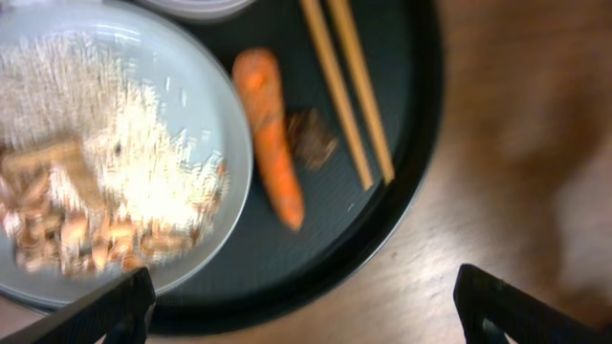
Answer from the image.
**Left or right of the claw is the plate at (170, 57)?**
left

**Going 200 mm along the direction the fingers point: short of the plate at (170, 57) still?**
no

**how far do I still have to push forward to be even with the round black tray at (274, 268)**
approx. 117 mm

**How far must the arm move sideways so the gripper is aligned with the round black tray at (274, 268)?**
left by 25 mm

